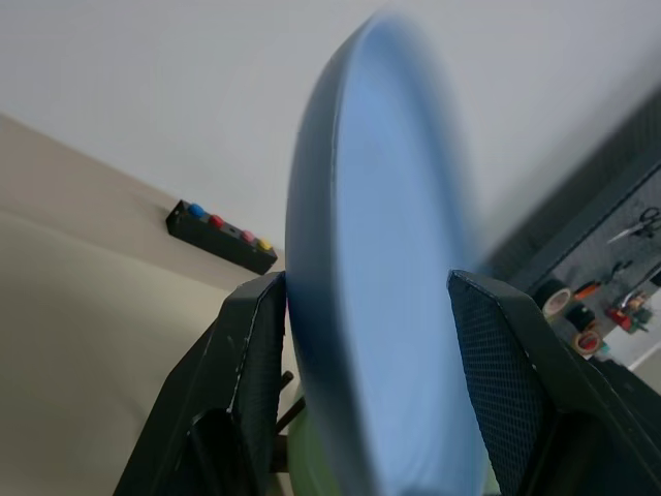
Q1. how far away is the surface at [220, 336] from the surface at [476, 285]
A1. 55 millimetres

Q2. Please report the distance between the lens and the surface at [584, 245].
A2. 999 millimetres

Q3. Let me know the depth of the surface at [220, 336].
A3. 70 millimetres

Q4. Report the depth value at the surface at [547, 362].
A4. 64 millimetres

